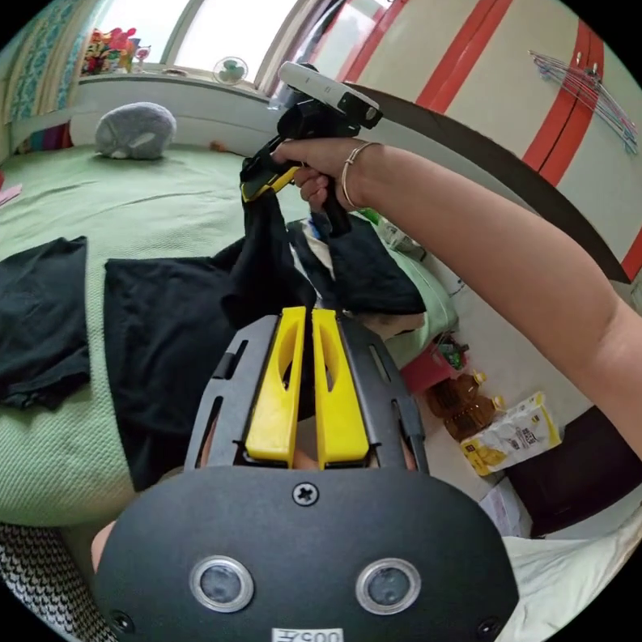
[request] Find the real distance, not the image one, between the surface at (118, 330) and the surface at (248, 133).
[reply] 167.7 cm
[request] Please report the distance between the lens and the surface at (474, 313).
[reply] 104.9 cm
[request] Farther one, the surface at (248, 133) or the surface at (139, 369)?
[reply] the surface at (248, 133)
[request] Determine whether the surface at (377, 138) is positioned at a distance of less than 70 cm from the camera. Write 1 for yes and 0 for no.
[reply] 0
